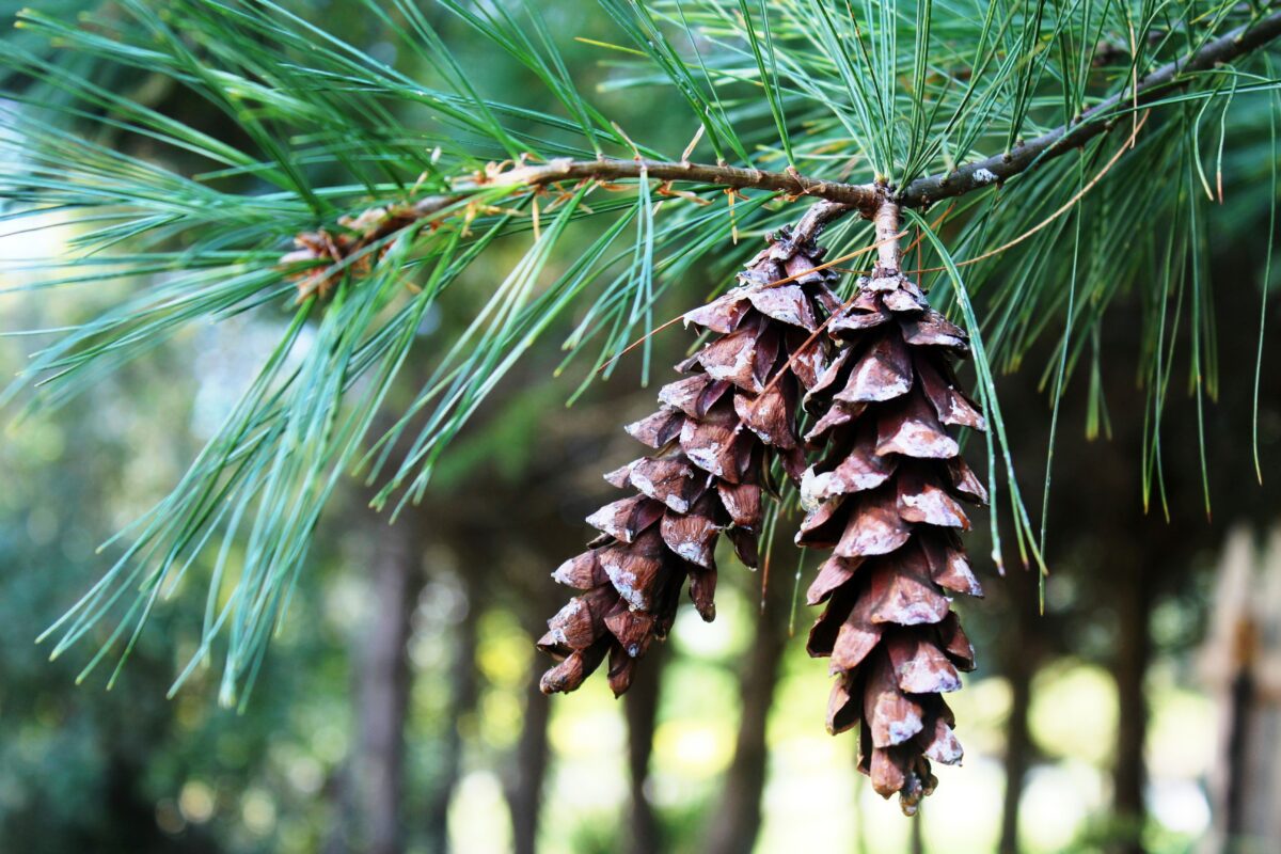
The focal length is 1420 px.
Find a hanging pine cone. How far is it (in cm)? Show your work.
Pixel: (889, 528)
Endpoints: (889, 226), (904, 810)
Size in the image = √((904 − 889)² + (810 − 226)²) = 584 px
Real size ≈ 14.0 cm
Depth = focal length × real size ÷ size in the image = 1420 × 14.0 ÷ 584 = 34.0 cm
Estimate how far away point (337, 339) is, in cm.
35.6
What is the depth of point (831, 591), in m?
0.342
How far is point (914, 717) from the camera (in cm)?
32.5
